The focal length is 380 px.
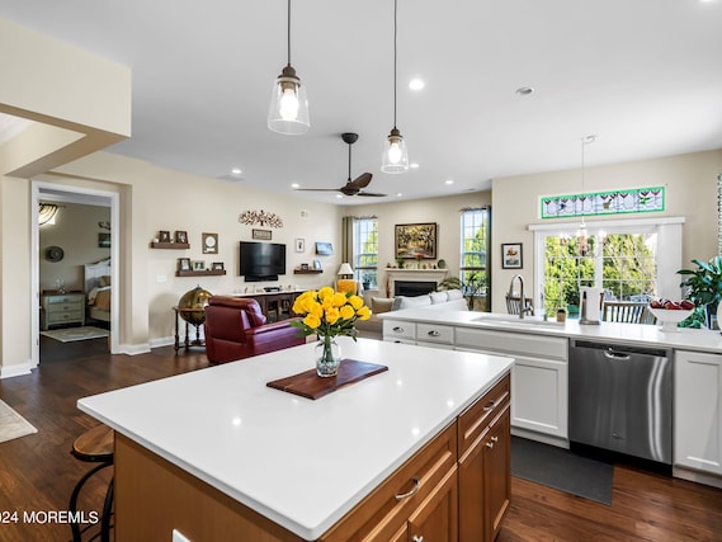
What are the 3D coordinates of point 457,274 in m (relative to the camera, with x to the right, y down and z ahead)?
(2.11, 0.08, 8.20)

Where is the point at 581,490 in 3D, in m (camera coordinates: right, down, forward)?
(1.35, 1.34, 2.27)

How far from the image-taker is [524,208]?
20.5 ft

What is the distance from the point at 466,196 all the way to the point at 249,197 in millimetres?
4474

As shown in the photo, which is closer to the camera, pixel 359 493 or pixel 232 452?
pixel 359 493

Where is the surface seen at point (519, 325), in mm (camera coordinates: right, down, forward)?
(1289, 442, 3029)

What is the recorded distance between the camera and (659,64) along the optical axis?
2.83 metres

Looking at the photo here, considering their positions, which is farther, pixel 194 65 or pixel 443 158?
pixel 443 158

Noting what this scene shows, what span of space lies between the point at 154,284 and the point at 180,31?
4.59m

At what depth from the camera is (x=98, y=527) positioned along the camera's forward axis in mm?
2099

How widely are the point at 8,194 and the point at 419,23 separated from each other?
518cm

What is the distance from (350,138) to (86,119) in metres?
2.52

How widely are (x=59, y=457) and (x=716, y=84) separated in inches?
235

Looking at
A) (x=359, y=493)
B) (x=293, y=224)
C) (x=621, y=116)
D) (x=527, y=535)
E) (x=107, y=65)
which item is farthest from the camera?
(x=293, y=224)

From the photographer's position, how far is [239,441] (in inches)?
42.1

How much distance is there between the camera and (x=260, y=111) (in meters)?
3.86

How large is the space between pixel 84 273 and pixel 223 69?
7814 millimetres

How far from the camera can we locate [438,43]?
8.61 feet

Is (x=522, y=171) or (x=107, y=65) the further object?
(x=522, y=171)

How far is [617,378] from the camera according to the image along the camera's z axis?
97.4 inches

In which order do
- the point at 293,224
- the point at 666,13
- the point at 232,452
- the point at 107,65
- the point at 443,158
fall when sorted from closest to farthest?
the point at 232,452 → the point at 666,13 → the point at 107,65 → the point at 443,158 → the point at 293,224

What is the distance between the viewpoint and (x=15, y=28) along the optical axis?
256 cm

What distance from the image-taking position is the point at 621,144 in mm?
4640
